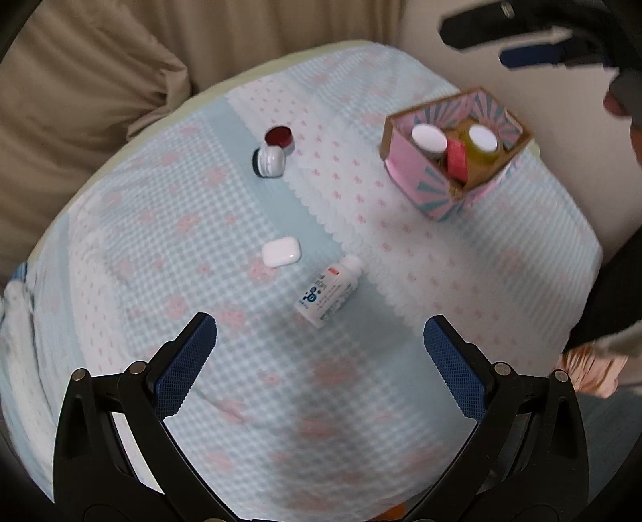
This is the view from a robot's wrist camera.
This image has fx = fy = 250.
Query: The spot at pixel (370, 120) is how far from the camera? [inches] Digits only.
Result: 19.8
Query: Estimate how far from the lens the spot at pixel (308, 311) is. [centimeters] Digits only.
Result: 34.3
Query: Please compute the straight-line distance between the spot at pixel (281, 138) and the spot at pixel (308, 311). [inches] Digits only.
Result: 13.2
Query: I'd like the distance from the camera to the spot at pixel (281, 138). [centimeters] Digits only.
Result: 45.1
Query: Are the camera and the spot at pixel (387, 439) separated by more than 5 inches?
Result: Yes
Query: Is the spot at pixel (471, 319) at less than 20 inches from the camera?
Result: Yes
